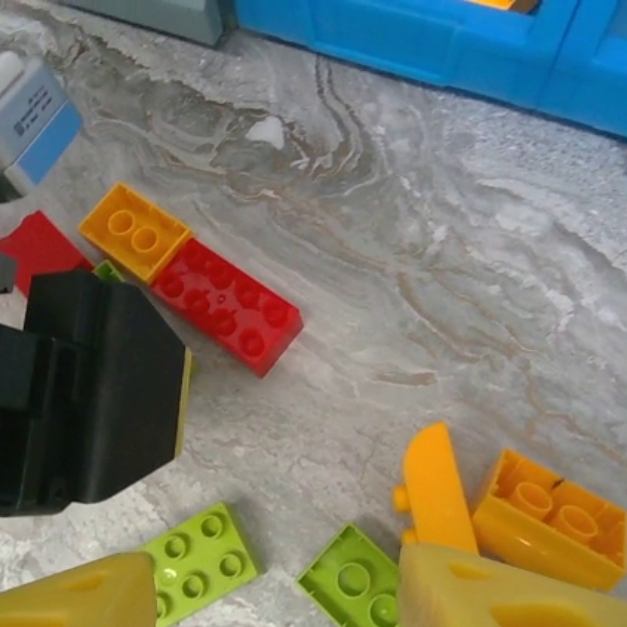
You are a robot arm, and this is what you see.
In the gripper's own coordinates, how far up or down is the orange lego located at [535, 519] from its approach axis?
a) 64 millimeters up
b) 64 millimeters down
b) 64 millimeters down
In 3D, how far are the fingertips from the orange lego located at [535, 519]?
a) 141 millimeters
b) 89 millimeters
a) 141 millimeters
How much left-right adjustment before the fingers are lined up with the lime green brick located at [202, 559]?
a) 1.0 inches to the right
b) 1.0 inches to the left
b) 1.0 inches to the left
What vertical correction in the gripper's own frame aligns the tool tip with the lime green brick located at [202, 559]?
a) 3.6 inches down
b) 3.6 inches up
a) 3.6 inches down
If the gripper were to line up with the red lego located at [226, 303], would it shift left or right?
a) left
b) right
a) left
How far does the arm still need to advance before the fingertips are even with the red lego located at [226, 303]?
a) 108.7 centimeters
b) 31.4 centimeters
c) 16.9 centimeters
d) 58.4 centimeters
c) 16.9 centimeters
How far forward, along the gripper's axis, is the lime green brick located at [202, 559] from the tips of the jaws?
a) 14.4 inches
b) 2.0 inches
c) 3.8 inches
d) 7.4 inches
c) 3.8 inches
